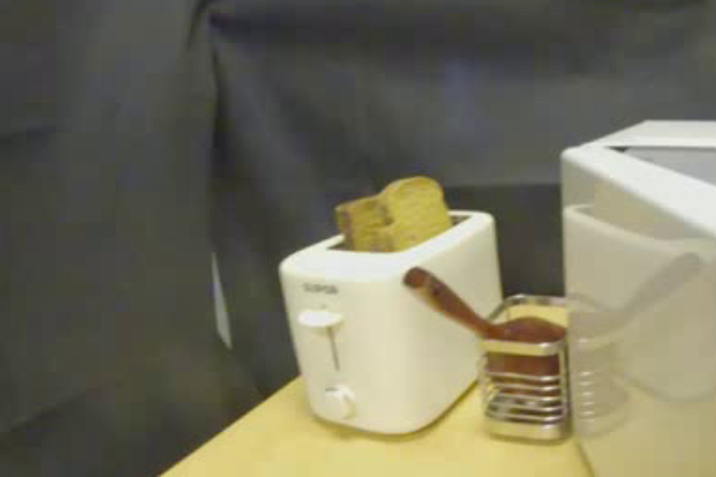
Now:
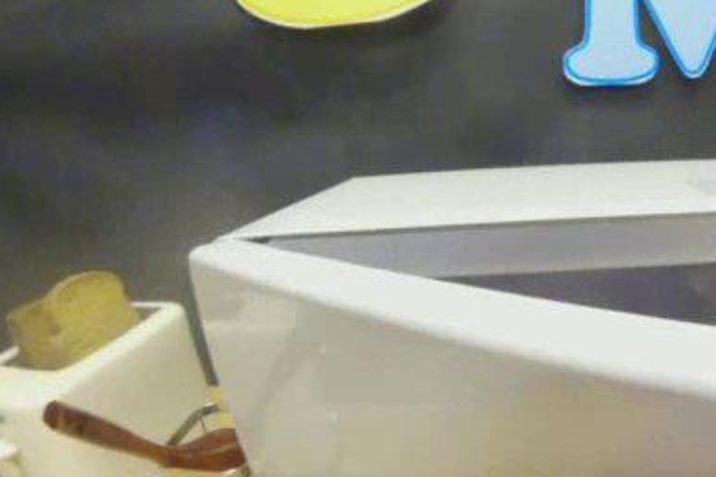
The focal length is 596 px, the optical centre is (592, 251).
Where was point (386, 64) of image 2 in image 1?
[665, 29]
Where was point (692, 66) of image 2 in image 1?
out of view
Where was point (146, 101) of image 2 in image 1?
[442, 49]
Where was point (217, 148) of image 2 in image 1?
[513, 93]
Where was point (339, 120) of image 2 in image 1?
[628, 77]
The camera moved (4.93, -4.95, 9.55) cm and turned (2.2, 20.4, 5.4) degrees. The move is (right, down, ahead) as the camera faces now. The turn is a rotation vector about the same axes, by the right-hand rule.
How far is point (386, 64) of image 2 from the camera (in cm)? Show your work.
In image 1: (665, 29)
Lens distortion: too large to triangulate
Depth ≈ 62.1 cm
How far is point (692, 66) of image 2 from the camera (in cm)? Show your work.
In image 1: out of view, so can't triangulate
Depth ≈ 70.3 cm
